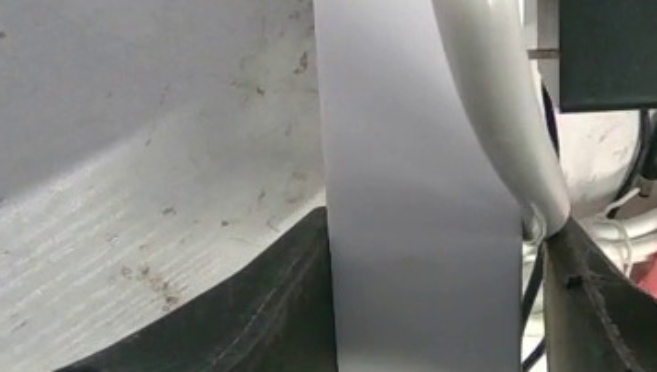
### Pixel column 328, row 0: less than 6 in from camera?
Yes.

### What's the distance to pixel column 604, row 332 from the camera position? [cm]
8.4 cm.

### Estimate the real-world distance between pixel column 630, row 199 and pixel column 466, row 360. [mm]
203 mm.

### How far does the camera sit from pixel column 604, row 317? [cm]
8.8 cm.

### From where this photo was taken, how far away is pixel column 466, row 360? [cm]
13.2 cm.

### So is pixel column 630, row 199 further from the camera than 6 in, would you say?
Yes.

